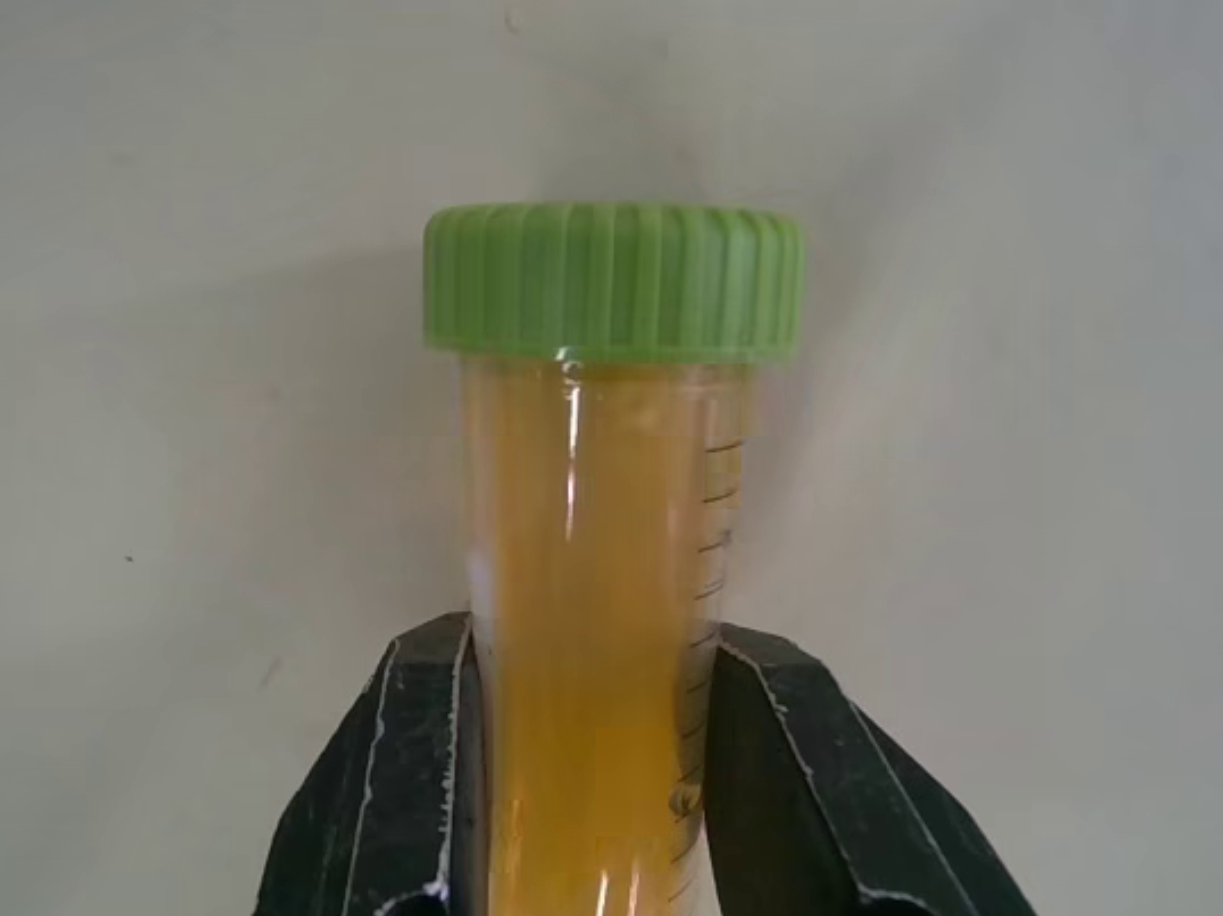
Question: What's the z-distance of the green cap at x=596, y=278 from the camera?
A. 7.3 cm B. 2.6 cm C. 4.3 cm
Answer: A

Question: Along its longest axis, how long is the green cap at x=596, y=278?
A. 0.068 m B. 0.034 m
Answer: B

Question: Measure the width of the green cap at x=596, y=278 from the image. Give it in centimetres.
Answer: 1.2 cm

